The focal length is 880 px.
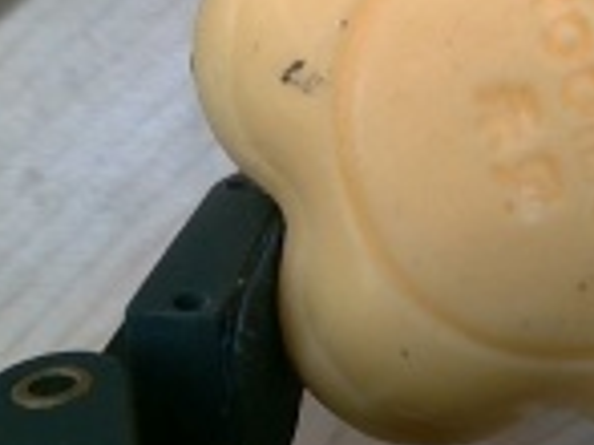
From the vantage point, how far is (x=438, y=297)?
0.061m

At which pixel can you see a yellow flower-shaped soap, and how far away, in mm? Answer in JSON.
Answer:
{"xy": [563, 111], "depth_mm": 56}

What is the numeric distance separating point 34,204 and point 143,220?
1.8 cm

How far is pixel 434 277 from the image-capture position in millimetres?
61

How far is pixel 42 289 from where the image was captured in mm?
151

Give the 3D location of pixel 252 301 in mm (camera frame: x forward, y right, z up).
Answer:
(74, -3, -6)

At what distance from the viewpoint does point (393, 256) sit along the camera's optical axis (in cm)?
6.1

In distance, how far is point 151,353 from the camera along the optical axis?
0.070 m

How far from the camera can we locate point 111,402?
6.8 centimetres

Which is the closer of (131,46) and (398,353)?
(398,353)

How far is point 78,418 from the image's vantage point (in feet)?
0.220

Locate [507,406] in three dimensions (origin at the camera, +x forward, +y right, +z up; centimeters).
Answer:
(6.5, 1.6, -1.4)

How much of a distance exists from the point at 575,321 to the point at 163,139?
94 millimetres

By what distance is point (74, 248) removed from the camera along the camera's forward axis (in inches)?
5.85

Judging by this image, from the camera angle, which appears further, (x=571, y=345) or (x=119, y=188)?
(x=119, y=188)

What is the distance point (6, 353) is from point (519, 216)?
0.378 feet

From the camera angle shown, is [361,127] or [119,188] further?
[119,188]
